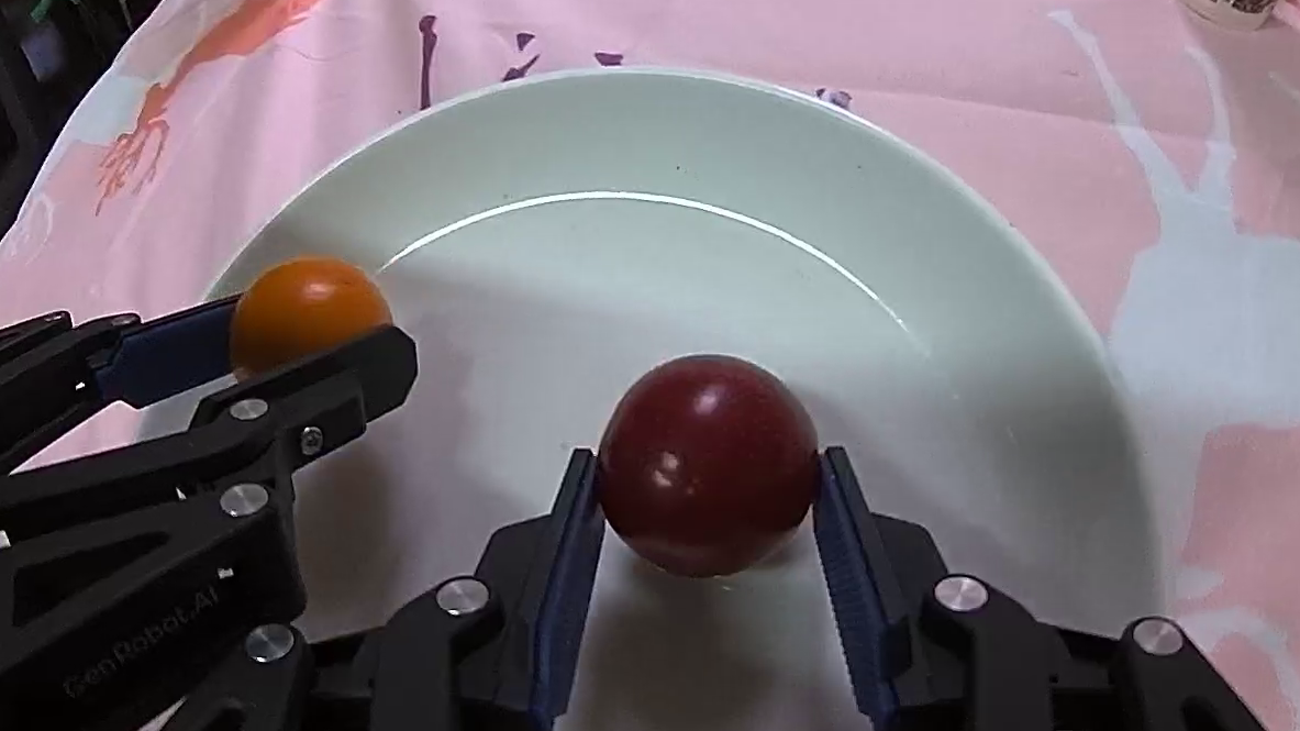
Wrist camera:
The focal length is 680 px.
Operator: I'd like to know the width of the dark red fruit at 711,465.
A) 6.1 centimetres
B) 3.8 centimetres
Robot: B) 3.8 centimetres
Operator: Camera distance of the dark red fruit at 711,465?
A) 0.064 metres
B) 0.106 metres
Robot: B) 0.106 metres
